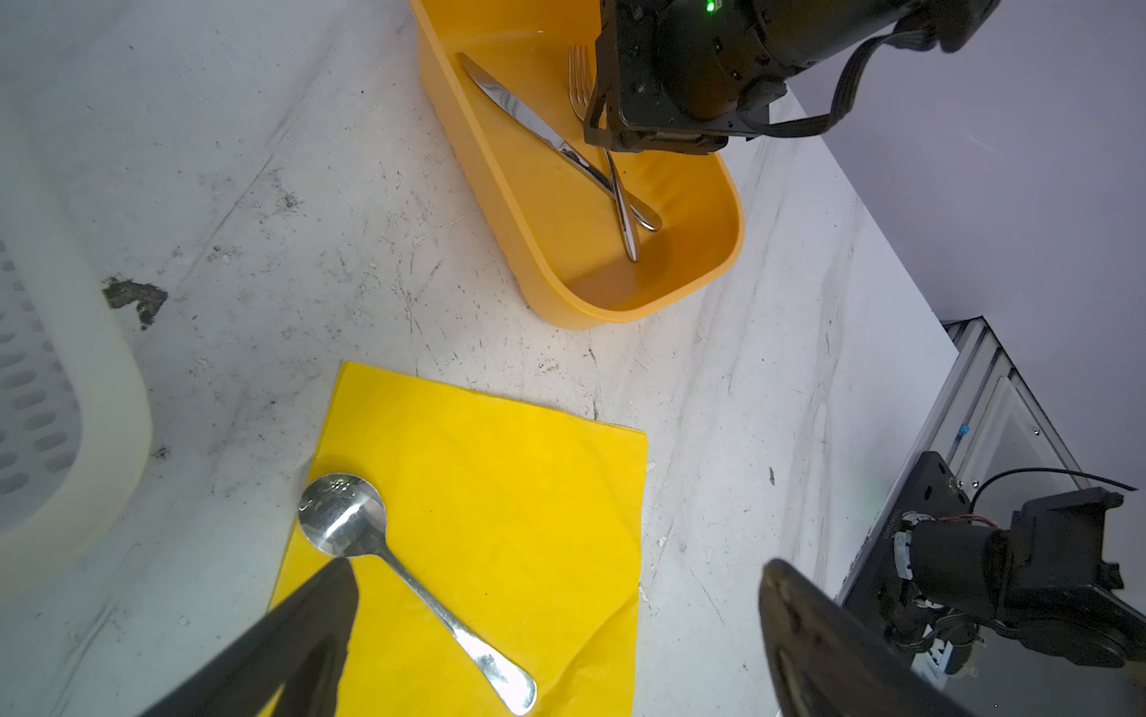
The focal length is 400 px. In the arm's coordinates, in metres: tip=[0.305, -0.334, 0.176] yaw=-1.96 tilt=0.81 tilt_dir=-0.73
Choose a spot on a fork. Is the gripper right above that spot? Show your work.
Fork: at (579, 58)
Where the gripper would land: (469, 525)
Offset right in the picture: about 0.066 m
Offset up in the picture: about 0.332 m
Picture right, in the arm's axes = (cos(yaw), sin(yaw)) = (cos(-1.96), sin(-1.96)) = (-0.379, -0.925)
Picture up, in the arm's axes = (-sin(yaw), cos(yaw)) = (0.925, -0.379)
Move = offset right * picture right + offset up * picture up = 0.066 * (-0.379, -0.925) + 0.332 * (0.925, -0.379) = (0.282, -0.187) m
New position = tip + move = (0.305, -0.334) + (0.282, -0.187) = (0.587, -0.521) m
Distance to move = sqrt(0.282^2 + (-0.187)^2) = 0.338 m
Lined up (within 0.02 m)? 0.338 >= 0.02, so no
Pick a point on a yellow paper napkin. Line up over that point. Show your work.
Yellow paper napkin: at (511, 486)
Where the gripper would land: (469, 525)
Offset right in the picture: about 0.023 m
Offset up in the picture: about 0.019 m
Picture right, in the arm's axes = (cos(yaw), sin(yaw)) = (cos(-1.96), sin(-1.96)) = (-0.379, -0.925)
Picture up, in the arm's axes = (-sin(yaw), cos(yaw)) = (0.925, -0.379)
Move = offset right * picture right + offset up * picture up = 0.023 * (-0.379, -0.925) + 0.019 * (0.925, -0.379) = (0.009, -0.028) m
New position = tip + move = (0.305, -0.334) + (0.009, -0.028) = (0.314, -0.362) m
Distance to move = sqrt(0.009^2 + (-0.028)^2) = 0.029 m
Lined up before the move (within 0.02 m)? 0.029 >= 0.02, so no
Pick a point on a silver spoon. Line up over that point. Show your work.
Silver spoon: at (340, 506)
Where the gripper would land: (469, 525)
Offset right in the picture: about -0.065 m
Offset up in the picture: about 0.011 m
Picture right, in the arm's axes = (cos(yaw), sin(yaw)) = (cos(-1.96), sin(-1.96)) = (-0.379, -0.925)
Picture up, in the arm's axes = (-sin(yaw), cos(yaw)) = (0.925, -0.379)
Move = offset right * picture right + offset up * picture up = -0.065 * (-0.379, -0.925) + 0.011 * (0.925, -0.379) = (0.035, 0.056) m
New position = tip + move = (0.305, -0.334) + (0.035, 0.056) = (0.340, -0.278) m
Distance to move = sqrt(0.035^2 + 0.056^2) = 0.066 m
Lined up before the move (within 0.02 m)? 0.066 >= 0.02, so no
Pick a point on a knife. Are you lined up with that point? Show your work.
Knife: at (503, 98)
Where the gripper would land: (469, 525)
Offset right in the picture: about 0.006 m
Offset up in the picture: about 0.273 m
Picture right, in the arm's axes = (cos(yaw), sin(yaw)) = (cos(-1.96), sin(-1.96)) = (-0.379, -0.925)
Picture up, in the arm's axes = (-sin(yaw), cos(yaw)) = (0.925, -0.379)
Move = offset right * picture right + offset up * picture up = 0.006 * (-0.379, -0.925) + 0.273 * (0.925, -0.379) = (0.250, -0.109) m
New position = tip + move = (0.305, -0.334) + (0.250, -0.109) = (0.555, -0.443) m
Distance to move = sqrt(0.250^2 + (-0.109)^2) = 0.273 m
Lined up (within 0.02 m)? 0.273 >= 0.02, so no
